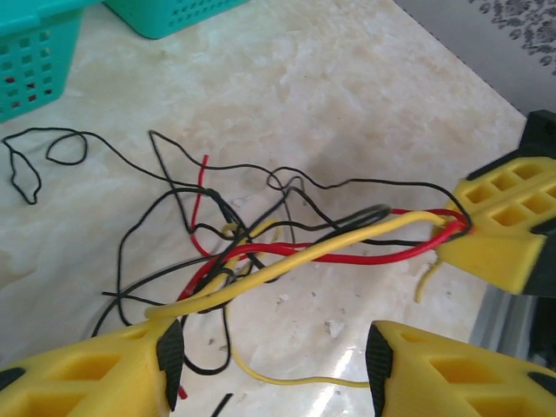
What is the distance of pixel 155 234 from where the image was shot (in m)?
0.228

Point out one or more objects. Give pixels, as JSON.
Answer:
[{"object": "yellow strand", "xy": [328, 248]}]

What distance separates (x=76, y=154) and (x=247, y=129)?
13.3 centimetres

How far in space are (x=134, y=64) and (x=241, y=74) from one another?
95mm

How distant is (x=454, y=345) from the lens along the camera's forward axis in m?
0.075

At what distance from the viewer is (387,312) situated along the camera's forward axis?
26.5cm

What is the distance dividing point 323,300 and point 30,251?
0.191 m

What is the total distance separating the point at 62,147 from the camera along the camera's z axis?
0.231m

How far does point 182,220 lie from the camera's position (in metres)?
0.239

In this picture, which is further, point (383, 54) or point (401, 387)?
point (383, 54)

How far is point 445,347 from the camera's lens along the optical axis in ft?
0.243

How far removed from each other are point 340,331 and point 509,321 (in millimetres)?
180

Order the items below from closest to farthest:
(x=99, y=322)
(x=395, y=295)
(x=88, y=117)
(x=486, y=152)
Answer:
(x=99, y=322)
(x=88, y=117)
(x=395, y=295)
(x=486, y=152)

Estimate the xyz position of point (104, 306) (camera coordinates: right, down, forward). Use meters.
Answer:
(-0.098, 0.056, 0.199)

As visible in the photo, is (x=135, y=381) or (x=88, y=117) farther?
(x=88, y=117)

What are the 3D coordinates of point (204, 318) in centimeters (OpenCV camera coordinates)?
(-4.3, 6.8, 21.6)

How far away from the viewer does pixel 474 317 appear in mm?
294

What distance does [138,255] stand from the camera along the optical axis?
0.218m
